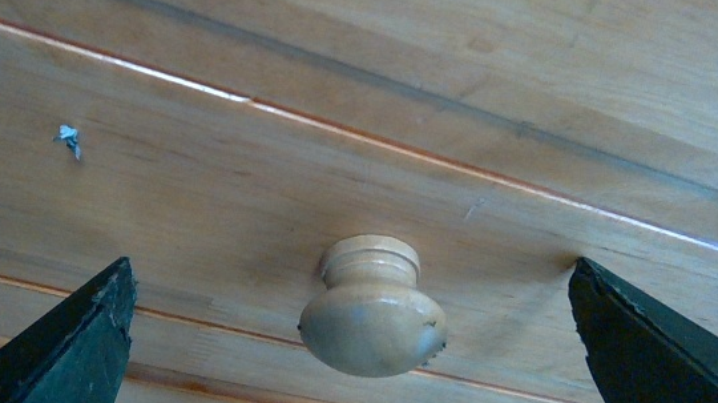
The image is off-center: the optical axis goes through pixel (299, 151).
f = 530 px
- Please provide the camera-relative position of the knob as an (x, y, z) triple in mm, using the convention x forward, y right, z down.
= [86, 12, 26]
